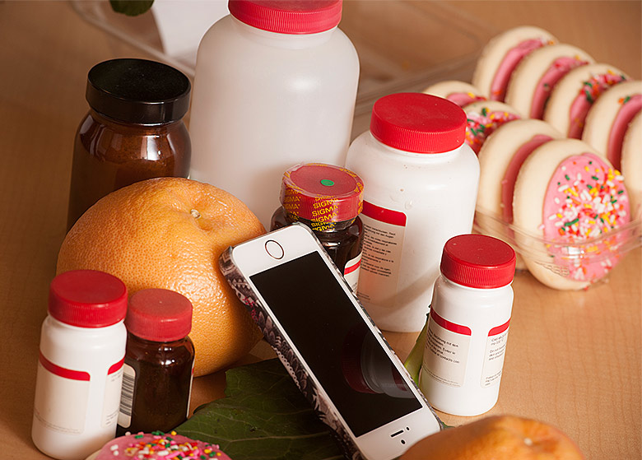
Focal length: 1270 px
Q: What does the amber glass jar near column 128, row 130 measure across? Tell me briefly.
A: roughly 64 mm
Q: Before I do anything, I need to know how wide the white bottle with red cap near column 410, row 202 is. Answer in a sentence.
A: I'd put it at 59 mm.
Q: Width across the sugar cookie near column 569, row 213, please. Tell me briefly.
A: Just about 87 mm.
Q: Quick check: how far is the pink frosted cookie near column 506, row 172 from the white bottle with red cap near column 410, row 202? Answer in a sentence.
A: My estimate is 105 mm.
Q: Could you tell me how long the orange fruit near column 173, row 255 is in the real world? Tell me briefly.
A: Probably 100 mm.
